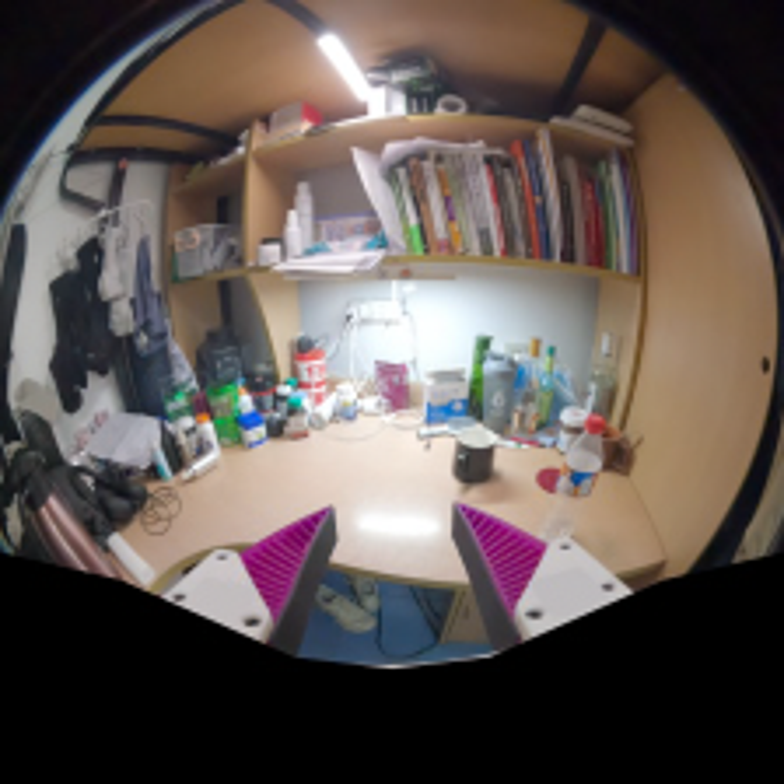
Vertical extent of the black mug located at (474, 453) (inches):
3.7
